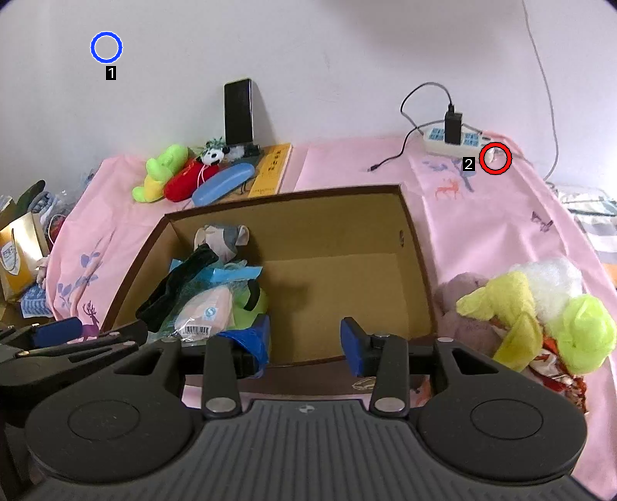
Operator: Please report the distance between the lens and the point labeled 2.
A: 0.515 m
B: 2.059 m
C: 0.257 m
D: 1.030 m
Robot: A: 0.515 m
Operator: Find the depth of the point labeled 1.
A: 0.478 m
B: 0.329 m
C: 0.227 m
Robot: A: 0.478 m
